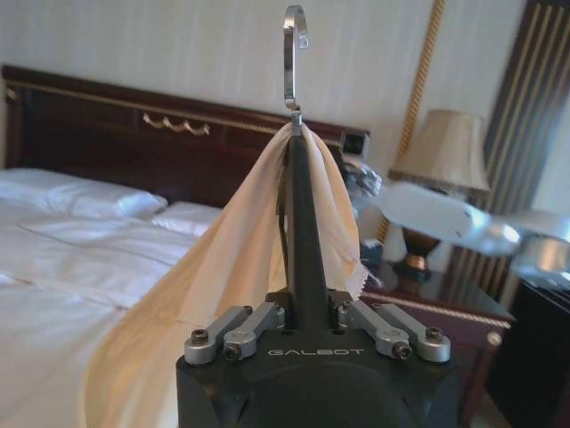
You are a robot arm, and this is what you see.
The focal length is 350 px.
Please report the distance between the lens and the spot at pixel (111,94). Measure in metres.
1.808 metres
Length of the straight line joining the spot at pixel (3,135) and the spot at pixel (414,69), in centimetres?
222.2 centimetres
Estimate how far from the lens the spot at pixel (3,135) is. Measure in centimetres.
192.7 centimetres
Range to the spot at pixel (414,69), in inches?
67.1 inches
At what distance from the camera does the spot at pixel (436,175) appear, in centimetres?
139.5 centimetres
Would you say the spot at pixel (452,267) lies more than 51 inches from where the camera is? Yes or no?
yes
